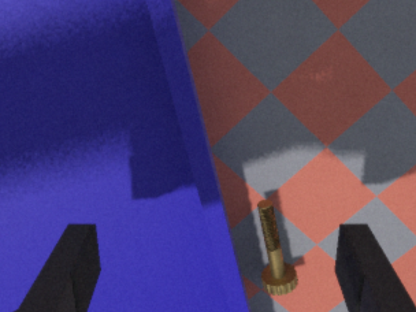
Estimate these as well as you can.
<question>The bolt near (278, 271) is how far from the camera? Reply in plain English.</question>
<answer>Estimated at 19.4cm.</answer>
<question>Which one is farther, camera-wise: the point at (299, 196) or the point at (11, 22)? Reply in plain English.</question>
<answer>The point at (299, 196) is farther.</answer>
<question>Ranking the point at (385, 58) and the point at (302, 274) by distance from the camera, which comes out farther? Reply in plain English.</question>
<answer>It's the point at (302, 274).</answer>
<question>Is it more than 7.3cm from the camera to the point at (309, 47)? Write 1 for yes and 0 for no.</question>
<answer>1</answer>
<question>How much distance separates the camera from the point at (152, 279)? Reply in plain English.</question>
<answer>Looks like 20.1cm.</answer>
